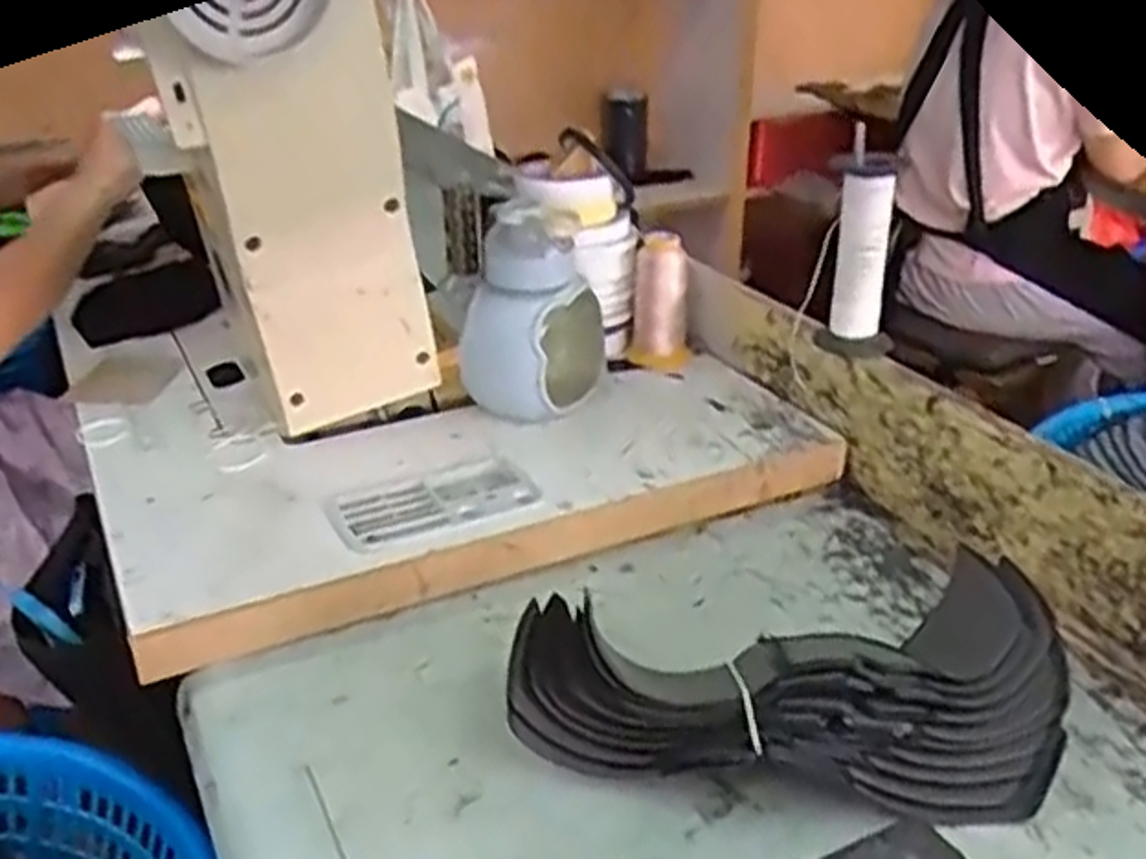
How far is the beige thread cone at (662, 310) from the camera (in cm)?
98.7
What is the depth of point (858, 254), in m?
0.806
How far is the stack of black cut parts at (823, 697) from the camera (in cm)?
64.5
